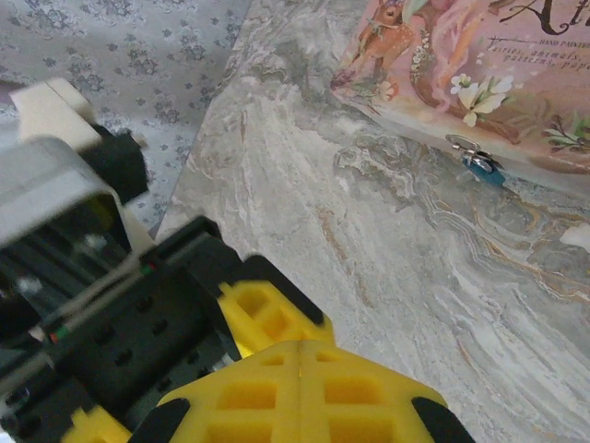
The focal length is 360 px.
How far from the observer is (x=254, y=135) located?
48.9 cm

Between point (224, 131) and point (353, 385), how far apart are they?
0.514 meters

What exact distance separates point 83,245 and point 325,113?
0.346 metres

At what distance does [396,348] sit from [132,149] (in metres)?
0.275

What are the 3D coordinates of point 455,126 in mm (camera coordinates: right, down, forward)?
(95, -57, 214)

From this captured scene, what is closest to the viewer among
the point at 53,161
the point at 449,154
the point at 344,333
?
the point at 53,161

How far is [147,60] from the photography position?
571 mm

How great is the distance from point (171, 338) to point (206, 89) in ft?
1.935

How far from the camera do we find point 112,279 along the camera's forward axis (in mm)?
120

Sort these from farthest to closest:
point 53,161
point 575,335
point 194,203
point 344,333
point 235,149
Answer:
point 194,203 → point 235,149 → point 344,333 → point 575,335 → point 53,161

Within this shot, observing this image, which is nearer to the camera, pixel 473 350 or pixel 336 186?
pixel 473 350

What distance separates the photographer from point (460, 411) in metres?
0.261

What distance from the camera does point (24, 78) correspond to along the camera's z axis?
1.599 ft

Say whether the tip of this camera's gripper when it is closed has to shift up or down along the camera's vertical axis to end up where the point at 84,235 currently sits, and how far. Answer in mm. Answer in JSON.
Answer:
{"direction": "up", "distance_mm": 32}

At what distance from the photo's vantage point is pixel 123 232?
0.108 metres

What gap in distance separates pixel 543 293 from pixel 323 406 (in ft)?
0.795

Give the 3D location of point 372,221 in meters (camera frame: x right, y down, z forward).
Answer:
(0.072, -0.001, 0.341)

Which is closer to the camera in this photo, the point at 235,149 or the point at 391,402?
the point at 391,402

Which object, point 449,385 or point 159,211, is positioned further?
point 159,211

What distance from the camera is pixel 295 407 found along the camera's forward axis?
0.061 meters

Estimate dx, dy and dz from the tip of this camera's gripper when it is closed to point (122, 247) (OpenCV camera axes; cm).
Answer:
(-5.8, -2.7, 2.3)

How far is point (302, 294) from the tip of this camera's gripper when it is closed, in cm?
4.5

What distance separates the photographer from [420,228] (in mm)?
307

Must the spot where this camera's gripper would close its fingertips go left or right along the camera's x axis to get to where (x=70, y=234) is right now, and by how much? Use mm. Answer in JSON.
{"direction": "left", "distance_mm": 61}

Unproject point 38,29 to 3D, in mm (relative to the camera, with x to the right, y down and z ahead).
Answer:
(-344, -256, 476)

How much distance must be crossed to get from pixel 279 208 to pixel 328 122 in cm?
11.3

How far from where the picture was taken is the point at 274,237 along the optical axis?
16.82 inches
